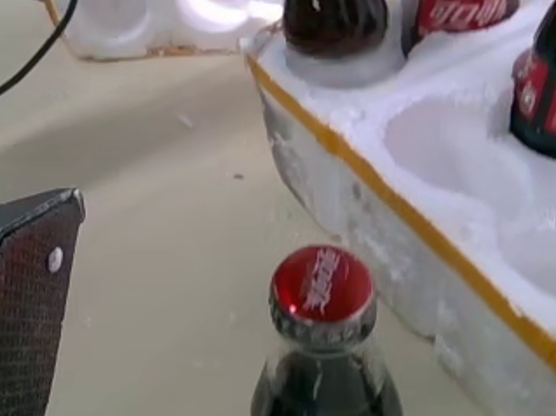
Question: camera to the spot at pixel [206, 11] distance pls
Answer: 53.6 centimeters

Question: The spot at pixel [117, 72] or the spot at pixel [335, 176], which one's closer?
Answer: The spot at pixel [335, 176]

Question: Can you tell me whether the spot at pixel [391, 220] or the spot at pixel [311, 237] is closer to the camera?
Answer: The spot at pixel [391, 220]

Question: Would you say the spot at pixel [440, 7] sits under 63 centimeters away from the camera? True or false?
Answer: True

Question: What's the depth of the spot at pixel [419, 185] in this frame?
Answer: 30.8 centimeters

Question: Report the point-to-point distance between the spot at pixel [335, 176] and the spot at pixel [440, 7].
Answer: 11.8 centimeters

